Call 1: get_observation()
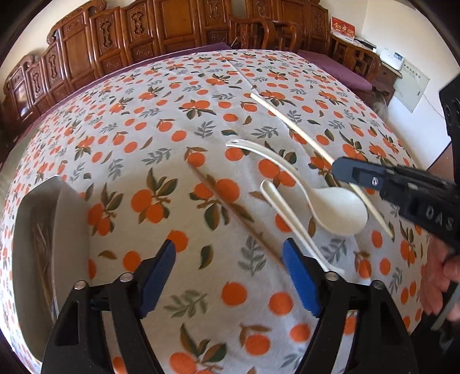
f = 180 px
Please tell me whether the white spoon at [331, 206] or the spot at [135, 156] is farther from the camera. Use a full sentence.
When the white spoon at [331, 206] and the spot at [135, 156] are compared by camera distance, the farther is the spot at [135, 156].

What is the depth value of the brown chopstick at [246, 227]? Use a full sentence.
The brown chopstick at [246, 227] has a depth from the camera of 6.1 inches.

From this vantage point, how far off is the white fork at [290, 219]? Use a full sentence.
The white fork at [290, 219] appears at a camera distance of 6.0 inches.

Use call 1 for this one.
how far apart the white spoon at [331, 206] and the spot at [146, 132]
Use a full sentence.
A straight line from the white spoon at [331, 206] to the spot at [146, 132] would be 10.0 inches long.

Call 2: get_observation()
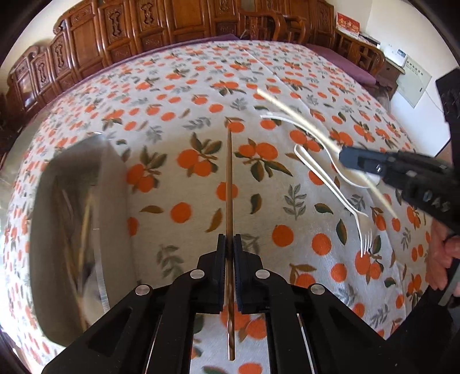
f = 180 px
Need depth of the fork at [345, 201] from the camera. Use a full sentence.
From the lens, the fork at [345, 201] is about 6.1 inches away.

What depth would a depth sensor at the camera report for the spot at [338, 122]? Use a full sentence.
The scene depth at the spot at [338, 122] is 9.1 inches.

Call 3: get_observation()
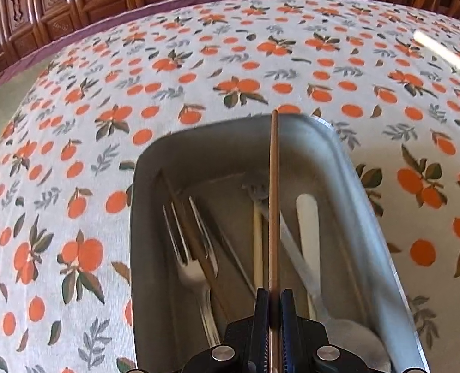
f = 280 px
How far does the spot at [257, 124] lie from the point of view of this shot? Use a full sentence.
The camera is separated from the spot at [257, 124] by 7.0 inches.

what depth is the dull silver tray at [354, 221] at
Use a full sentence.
Seen from the camera, the dull silver tray at [354, 221] lies at a depth of 5.9 inches.

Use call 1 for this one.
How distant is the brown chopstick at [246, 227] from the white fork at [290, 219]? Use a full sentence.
The distance of the white fork at [290, 219] from the brown chopstick at [246, 227] is about 1.6 inches.

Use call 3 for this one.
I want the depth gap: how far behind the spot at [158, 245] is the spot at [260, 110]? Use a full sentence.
The distance from the camera to the spot at [260, 110] exceeds that to the spot at [158, 245] by 3.7 inches.

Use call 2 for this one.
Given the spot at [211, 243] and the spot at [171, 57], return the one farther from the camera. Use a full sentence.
For the spot at [211, 243] versus the spot at [171, 57], the deeper object is the spot at [171, 57].

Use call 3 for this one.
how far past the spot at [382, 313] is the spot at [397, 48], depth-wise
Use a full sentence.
The camera's distance to the spot at [397, 48] is greater than its distance to the spot at [382, 313] by 8.5 inches.

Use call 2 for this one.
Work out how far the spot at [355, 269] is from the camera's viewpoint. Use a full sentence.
The camera is separated from the spot at [355, 269] by 5.3 inches.

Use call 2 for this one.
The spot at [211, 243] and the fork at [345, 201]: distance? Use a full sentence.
In the real scene, the spot at [211, 243] and the fork at [345, 201] are separated by 5.6 inches, point to point.

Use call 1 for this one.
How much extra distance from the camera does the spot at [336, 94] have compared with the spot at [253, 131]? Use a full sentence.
Subtracting the depth of the spot at [253, 131] from that of the spot at [336, 94] gives 3.4 inches.

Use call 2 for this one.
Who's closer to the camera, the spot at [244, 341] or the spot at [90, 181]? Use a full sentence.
Depth-wise, of the spot at [244, 341] and the spot at [90, 181], the nearer is the spot at [244, 341].

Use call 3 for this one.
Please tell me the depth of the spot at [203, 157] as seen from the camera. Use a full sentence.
The depth of the spot at [203, 157] is 7.6 inches.

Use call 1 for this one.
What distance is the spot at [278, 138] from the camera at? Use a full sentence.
The z-distance from the camera to the spot at [278, 138] is 8.4 inches.

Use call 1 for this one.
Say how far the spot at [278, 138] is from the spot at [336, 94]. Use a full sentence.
Measured in 3D, the distance from the spot at [278, 138] to the spot at [336, 94] is 10.3 inches.

